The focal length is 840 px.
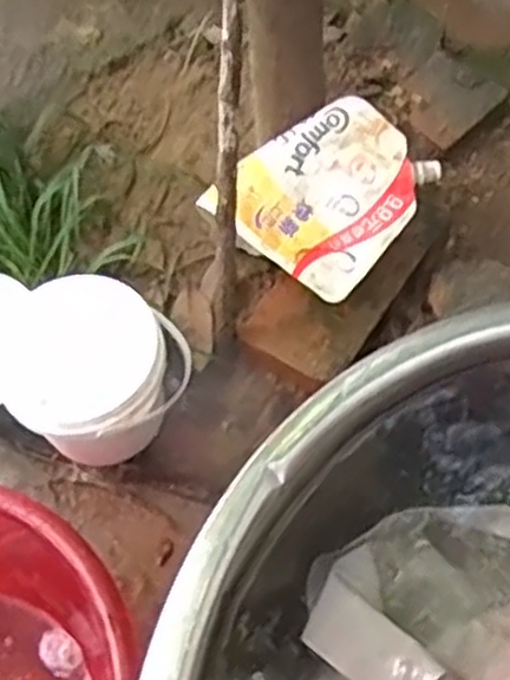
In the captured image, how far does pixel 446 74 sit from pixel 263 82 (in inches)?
10.19

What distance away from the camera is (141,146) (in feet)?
3.13

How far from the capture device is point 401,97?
0.92m

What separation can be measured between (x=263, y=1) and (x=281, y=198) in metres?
0.18

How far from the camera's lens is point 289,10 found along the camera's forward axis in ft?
2.40

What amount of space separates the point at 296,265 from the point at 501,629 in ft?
1.14

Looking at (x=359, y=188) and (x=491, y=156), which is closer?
(x=359, y=188)

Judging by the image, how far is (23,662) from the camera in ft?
2.25

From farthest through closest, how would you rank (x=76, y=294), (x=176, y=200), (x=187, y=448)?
(x=176, y=200) > (x=187, y=448) > (x=76, y=294)

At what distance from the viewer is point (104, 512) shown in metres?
0.74

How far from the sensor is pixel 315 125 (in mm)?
773

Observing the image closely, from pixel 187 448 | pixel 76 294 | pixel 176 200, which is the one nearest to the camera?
pixel 76 294

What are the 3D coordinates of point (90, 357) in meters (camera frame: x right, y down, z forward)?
(-0.132, 0.013, 0.682)

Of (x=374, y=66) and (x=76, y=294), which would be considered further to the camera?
(x=374, y=66)

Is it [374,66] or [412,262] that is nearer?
[412,262]

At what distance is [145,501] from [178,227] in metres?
0.28

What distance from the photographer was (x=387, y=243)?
0.77m

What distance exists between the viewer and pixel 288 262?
0.76m

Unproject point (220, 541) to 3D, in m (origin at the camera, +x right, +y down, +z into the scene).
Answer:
(-0.022, 0.128, 0.548)

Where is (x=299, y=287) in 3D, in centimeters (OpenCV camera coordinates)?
(4.1, -4.9, 77.8)

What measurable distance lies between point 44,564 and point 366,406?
30.5 centimetres

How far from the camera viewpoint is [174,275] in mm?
814

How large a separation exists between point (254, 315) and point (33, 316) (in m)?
0.20
